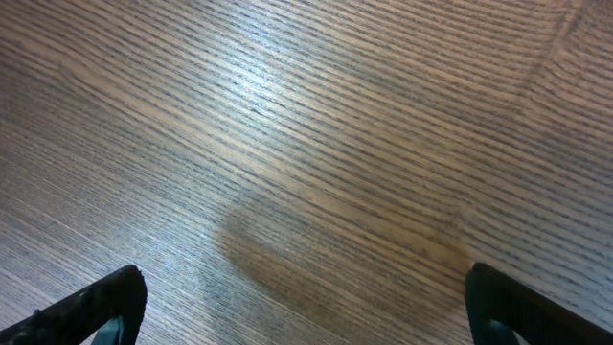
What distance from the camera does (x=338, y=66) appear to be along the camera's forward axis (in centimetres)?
10.6

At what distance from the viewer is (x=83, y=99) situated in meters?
0.130

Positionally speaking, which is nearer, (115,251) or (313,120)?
(313,120)

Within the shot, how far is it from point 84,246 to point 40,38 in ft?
0.302

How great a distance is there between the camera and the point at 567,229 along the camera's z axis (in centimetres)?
9.4

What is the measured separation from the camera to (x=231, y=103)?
11.5cm

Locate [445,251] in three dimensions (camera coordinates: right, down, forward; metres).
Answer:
(0.045, 0.026, 0.101)

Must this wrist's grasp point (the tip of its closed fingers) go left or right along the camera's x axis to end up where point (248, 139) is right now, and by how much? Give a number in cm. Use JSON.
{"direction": "left", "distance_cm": 2.1}

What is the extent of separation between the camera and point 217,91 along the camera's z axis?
0.116 meters

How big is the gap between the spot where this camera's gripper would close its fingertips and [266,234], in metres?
0.027

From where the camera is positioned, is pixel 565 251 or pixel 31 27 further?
pixel 31 27

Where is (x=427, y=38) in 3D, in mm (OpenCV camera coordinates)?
(39, -43, 99)

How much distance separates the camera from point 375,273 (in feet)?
0.351

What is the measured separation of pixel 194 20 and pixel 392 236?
107mm

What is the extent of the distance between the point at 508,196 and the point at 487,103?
3.0 centimetres

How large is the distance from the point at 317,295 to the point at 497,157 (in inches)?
2.99

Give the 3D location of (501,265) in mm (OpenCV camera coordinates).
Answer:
(62, 29, 98)

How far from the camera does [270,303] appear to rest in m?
0.116

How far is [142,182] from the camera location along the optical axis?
0.412 ft

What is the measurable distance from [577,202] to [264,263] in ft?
0.337

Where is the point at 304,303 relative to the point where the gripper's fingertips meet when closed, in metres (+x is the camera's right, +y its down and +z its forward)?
(0.000, 0.014, 0.018)

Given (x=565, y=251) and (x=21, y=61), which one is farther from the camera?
(x=21, y=61)

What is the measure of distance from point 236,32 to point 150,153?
5.8 centimetres

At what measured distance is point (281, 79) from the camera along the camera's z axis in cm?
11.1

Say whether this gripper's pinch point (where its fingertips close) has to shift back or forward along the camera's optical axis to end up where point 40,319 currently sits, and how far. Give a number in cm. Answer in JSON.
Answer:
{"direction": "back", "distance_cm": 3.4}
